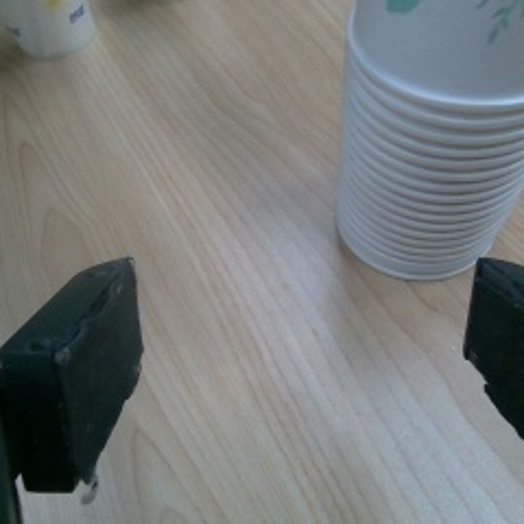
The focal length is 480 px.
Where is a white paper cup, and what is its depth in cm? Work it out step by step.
Location: (49, 25)
Opposite edges: (7, 29), (94, 29)
Span in pixels = 94 - 7 = 87 px
True span ≈ 5.4 cm
Distance from the camera = focal length × true span / span in pixels = 480 × 5.4 / 87 = 29.8 cm
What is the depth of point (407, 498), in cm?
16.2
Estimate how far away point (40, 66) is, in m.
0.312
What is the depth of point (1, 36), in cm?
33.4
